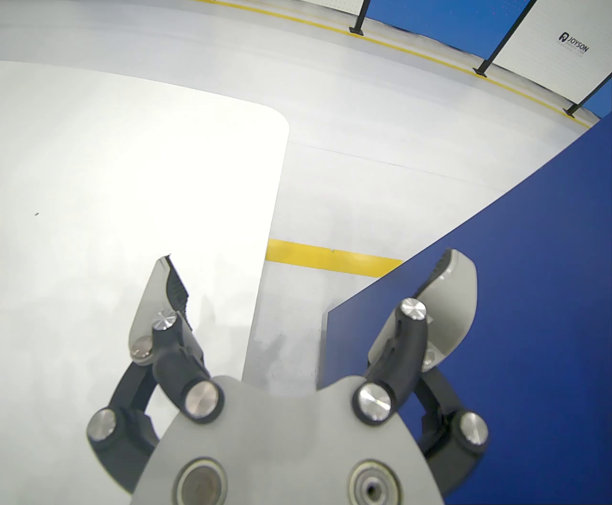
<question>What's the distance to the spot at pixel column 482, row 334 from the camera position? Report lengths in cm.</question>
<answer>Depth: 20.4 cm.</answer>
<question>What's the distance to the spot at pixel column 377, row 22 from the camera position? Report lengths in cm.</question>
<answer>Depth: 200.1 cm.</answer>
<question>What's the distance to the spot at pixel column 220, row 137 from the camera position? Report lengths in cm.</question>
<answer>Depth: 30.5 cm.</answer>
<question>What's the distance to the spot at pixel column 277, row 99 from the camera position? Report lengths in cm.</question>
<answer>Depth: 132.8 cm.</answer>
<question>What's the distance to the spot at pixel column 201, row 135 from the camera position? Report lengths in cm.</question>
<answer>Depth: 30.1 cm.</answer>
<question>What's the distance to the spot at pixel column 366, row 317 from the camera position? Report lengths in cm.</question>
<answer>Depth: 51.1 cm.</answer>
